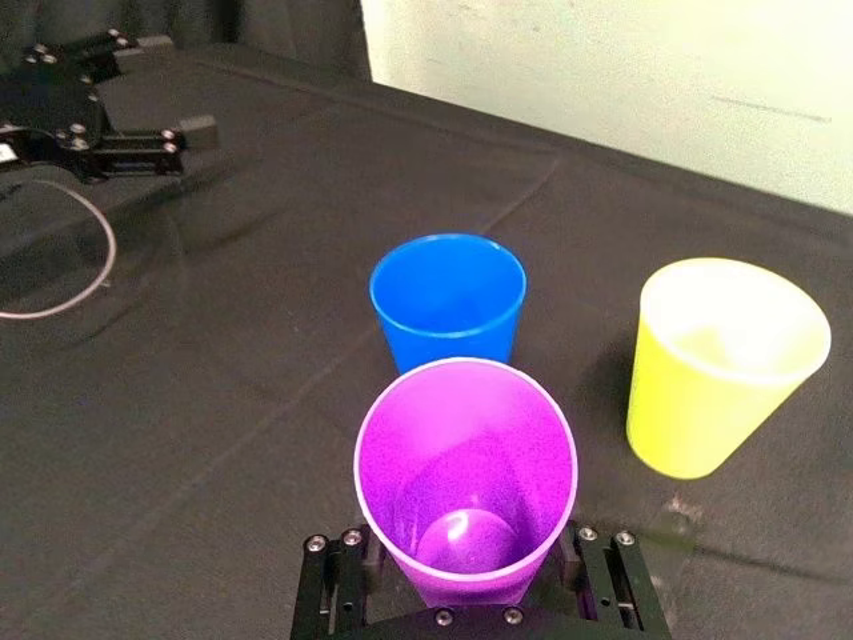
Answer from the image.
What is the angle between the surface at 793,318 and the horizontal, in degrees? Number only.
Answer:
68
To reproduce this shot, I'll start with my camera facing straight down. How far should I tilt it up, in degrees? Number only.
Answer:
45
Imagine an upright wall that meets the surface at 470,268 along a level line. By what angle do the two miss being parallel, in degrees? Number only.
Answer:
8
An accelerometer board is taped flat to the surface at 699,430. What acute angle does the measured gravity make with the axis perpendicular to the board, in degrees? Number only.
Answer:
81
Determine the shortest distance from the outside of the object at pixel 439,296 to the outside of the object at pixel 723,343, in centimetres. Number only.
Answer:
4.3
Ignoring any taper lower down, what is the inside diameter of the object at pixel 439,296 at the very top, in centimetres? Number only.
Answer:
6.2
